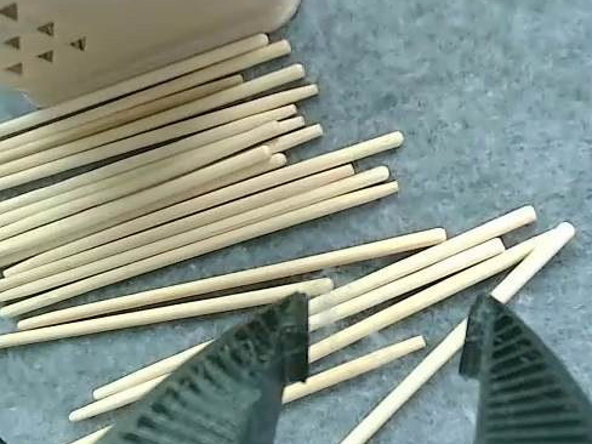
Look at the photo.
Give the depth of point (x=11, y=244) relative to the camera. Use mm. about 256 millimetres
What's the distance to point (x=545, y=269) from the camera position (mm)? about 182 millimetres
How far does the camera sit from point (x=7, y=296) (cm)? about 26.2 centimetres
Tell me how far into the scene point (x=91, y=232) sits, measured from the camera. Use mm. about 247 millimetres
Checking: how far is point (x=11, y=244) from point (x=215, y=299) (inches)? about 4.0 inches
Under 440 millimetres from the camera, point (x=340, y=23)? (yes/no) yes
